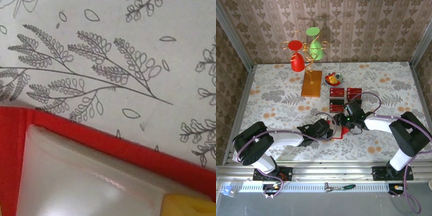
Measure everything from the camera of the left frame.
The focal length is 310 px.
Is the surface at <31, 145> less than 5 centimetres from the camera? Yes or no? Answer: No
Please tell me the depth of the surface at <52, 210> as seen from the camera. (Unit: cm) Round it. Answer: It's roughly 12 centimetres from the lens.
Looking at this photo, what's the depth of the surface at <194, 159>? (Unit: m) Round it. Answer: Around 0.10 metres.
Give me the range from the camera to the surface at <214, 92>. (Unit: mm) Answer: About 92 millimetres.
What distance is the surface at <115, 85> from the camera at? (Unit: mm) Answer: Roughly 108 millimetres from the viewpoint.
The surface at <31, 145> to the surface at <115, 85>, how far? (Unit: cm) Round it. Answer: The distance is about 5 centimetres.
